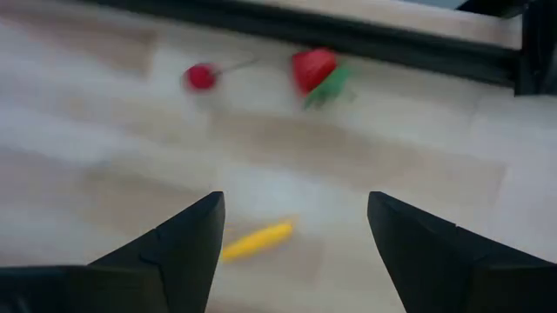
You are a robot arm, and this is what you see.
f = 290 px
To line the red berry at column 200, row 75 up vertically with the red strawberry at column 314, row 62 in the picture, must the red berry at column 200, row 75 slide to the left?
no
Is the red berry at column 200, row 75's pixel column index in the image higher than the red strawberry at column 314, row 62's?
no
